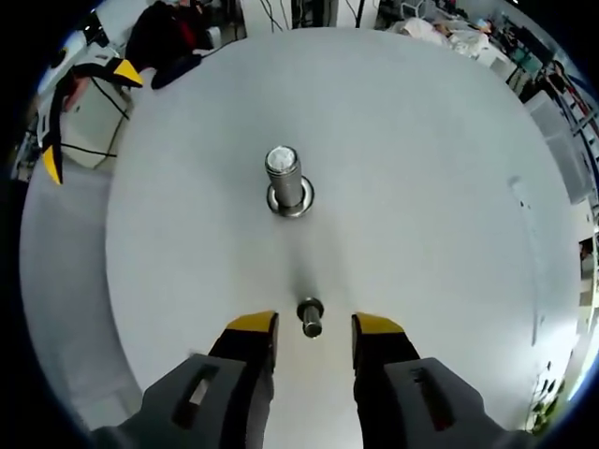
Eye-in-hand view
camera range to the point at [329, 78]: 209 millimeters
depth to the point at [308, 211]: 164 millimeters
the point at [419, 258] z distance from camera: 154 millimeters
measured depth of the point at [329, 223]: 162 millimeters
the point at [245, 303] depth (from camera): 147 millimeters
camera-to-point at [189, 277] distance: 151 millimeters
